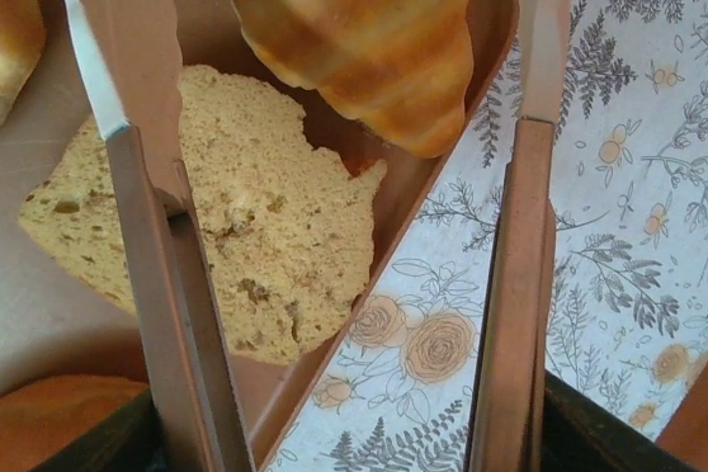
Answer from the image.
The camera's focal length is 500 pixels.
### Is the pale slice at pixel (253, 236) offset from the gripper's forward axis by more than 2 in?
No

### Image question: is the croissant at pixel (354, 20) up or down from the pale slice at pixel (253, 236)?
up

